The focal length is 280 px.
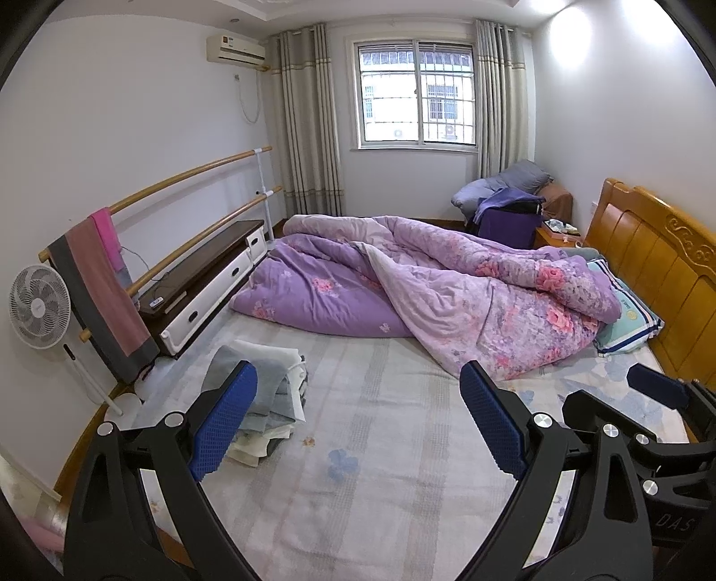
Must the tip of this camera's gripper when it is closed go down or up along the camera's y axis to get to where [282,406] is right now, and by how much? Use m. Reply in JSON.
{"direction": "down", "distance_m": 0.252}

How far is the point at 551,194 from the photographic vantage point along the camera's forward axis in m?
1.819

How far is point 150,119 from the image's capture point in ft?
4.096

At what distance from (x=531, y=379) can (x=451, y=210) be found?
259.5cm

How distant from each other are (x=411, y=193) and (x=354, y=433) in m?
2.842

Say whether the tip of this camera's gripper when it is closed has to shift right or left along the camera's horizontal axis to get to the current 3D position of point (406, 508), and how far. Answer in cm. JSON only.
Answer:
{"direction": "right", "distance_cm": 11.2}

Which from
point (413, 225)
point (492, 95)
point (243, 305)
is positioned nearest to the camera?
point (243, 305)

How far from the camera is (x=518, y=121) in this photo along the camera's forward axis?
221.7 cm

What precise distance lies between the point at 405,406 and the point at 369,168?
2.842 metres

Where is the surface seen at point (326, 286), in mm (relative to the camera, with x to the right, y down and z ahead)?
(-132, -4, 1132)

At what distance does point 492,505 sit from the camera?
43.6 cm

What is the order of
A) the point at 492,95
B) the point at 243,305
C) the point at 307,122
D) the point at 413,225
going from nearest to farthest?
the point at 243,305 → the point at 413,225 → the point at 492,95 → the point at 307,122

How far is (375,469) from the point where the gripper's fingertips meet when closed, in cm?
61.1

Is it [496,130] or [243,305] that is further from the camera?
[496,130]

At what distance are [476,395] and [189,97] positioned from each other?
8.656ft

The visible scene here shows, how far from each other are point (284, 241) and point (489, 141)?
243.3 centimetres

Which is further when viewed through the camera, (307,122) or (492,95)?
(307,122)

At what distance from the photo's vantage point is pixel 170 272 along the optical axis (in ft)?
5.626

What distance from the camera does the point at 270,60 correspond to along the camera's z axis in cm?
234.3

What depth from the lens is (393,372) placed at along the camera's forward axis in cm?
84.4

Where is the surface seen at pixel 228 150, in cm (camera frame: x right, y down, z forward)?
(-128.4, -136.4, 226.8)

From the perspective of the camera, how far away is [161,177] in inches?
60.28

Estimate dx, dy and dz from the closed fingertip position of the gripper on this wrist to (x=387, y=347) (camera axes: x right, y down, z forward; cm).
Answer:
(10.2, 17.3, 80.6)

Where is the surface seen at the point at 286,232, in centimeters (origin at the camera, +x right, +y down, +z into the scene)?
(-42.7, -33.1, 157.2)

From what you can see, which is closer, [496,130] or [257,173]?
[496,130]

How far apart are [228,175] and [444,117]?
244.4 cm

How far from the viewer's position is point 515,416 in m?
0.069
